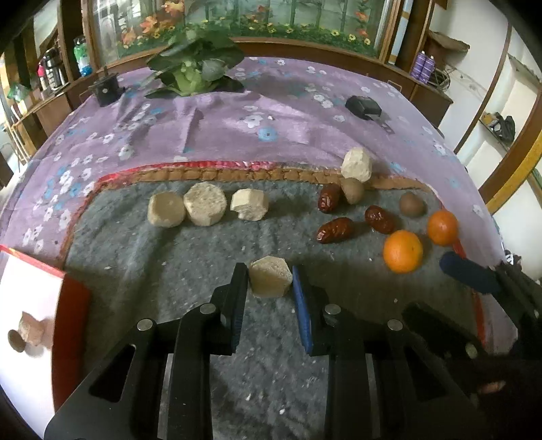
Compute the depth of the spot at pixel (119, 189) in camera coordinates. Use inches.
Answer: about 6.3 in
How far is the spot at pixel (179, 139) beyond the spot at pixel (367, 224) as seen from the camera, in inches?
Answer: about 1.9 in
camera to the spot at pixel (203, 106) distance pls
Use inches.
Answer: about 9.9 in
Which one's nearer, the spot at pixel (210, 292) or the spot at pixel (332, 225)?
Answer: the spot at pixel (210, 292)
